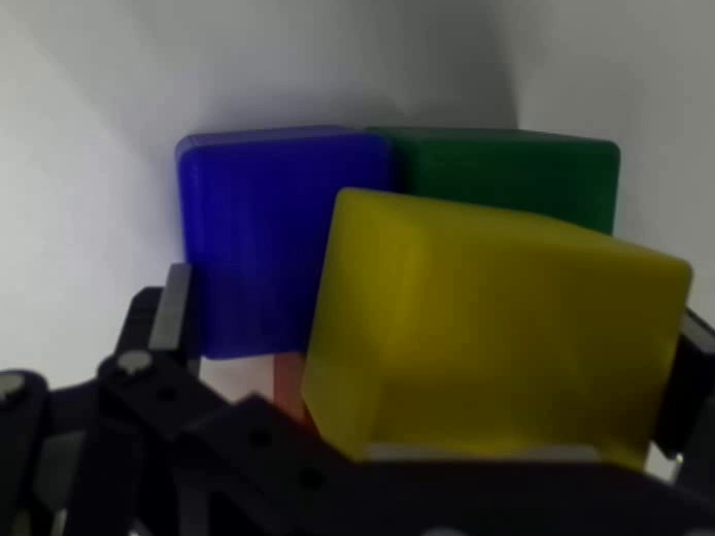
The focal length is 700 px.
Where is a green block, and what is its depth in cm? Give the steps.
Position in the image: (526, 170)
Edges: (396, 160), (616, 188)
Span in the image = sqrt((616 - 396)^2 + (188 - 160)^2) = 222 px
Real span: about 5.3 cm
Depth = focal length * real span / span in the image = 700 * 5.3 / 222 = 16.7 cm
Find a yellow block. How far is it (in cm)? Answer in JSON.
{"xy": [499, 314], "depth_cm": 11.3}
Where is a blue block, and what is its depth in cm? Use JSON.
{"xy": [261, 178], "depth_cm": 15.6}
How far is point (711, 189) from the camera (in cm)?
22.6
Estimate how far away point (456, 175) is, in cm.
16.0
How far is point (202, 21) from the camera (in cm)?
19.9
